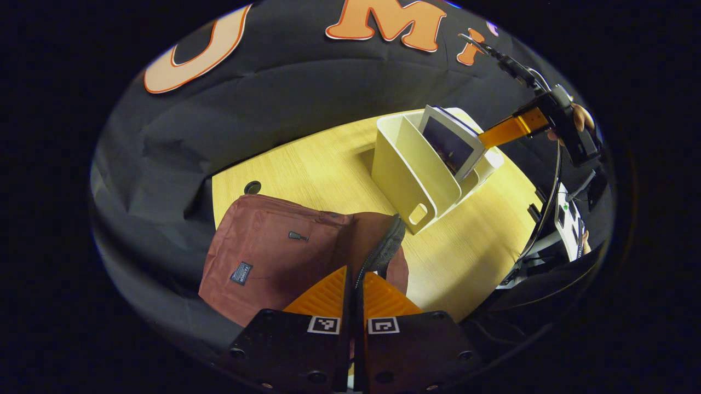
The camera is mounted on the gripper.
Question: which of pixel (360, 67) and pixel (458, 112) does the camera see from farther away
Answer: Looks like pixel (458, 112).

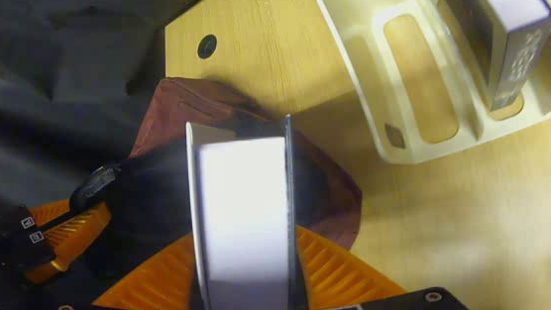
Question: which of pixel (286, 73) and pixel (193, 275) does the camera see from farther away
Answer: Looks like pixel (286, 73).

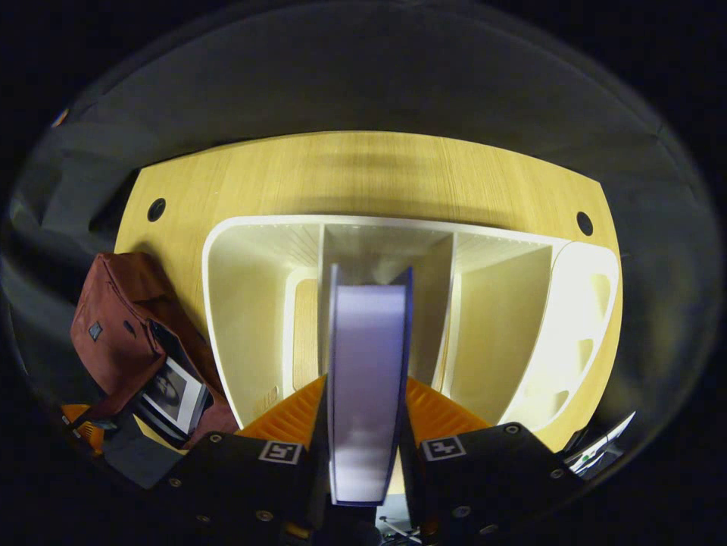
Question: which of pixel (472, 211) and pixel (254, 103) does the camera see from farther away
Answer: Looks like pixel (472, 211).

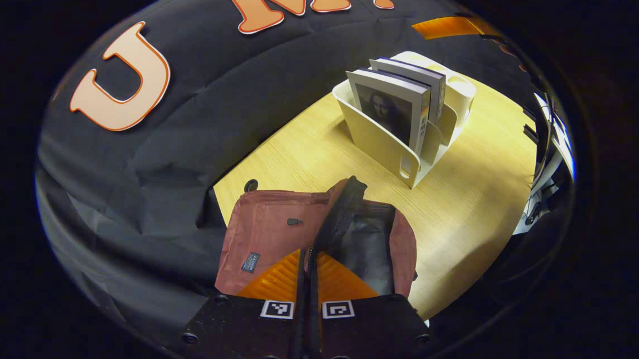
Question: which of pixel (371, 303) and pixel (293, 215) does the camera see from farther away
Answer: Looks like pixel (293, 215).

